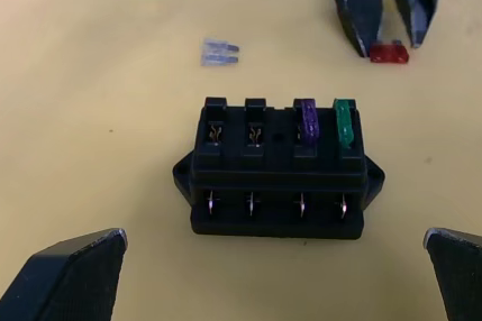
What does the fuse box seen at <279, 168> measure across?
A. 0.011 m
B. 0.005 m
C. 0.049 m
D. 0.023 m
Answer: C. 0.049 m
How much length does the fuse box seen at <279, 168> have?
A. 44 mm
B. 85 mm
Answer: B. 85 mm
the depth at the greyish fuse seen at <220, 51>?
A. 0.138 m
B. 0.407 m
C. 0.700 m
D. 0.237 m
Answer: D. 0.237 m
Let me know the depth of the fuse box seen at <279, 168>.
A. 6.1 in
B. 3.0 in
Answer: A. 6.1 in
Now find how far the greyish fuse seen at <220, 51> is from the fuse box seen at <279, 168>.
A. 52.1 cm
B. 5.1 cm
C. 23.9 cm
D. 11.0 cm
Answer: D. 11.0 cm
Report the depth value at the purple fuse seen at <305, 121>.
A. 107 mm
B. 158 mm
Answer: B. 158 mm
